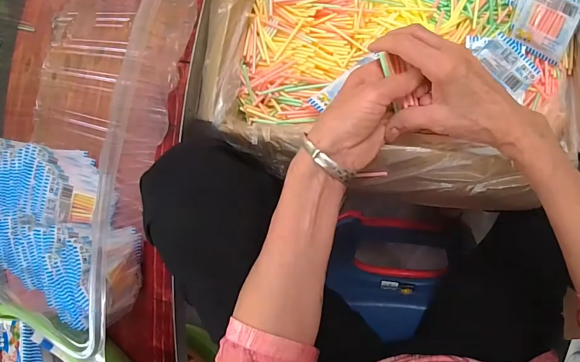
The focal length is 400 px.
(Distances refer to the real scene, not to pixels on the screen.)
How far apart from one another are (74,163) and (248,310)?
1.045ft

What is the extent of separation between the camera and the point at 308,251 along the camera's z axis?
32.9cm

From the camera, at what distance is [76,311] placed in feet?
1.25

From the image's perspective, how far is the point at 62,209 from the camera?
1.423 feet

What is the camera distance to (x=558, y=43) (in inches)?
13.80

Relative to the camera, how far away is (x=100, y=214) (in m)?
0.33

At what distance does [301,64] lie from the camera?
0.44m

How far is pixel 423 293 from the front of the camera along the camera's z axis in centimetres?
54.5

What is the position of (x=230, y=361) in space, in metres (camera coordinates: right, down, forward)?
(-0.057, 0.152, 0.312)

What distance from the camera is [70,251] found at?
385 millimetres

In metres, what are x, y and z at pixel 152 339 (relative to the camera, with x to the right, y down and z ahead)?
(-0.198, 0.210, 0.486)

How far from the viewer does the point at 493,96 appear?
0.29 metres

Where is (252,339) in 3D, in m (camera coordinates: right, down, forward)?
(-0.036, 0.132, 0.313)
